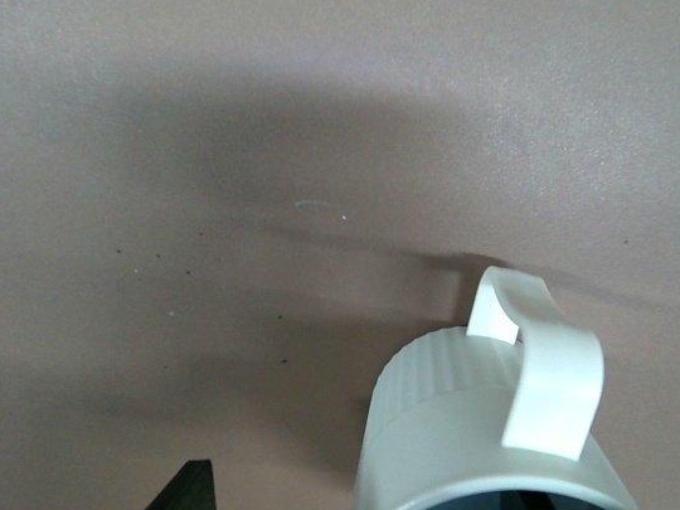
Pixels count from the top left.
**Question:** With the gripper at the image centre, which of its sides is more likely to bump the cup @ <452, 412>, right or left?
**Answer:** Right

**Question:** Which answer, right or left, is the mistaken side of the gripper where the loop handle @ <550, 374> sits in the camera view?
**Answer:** Left

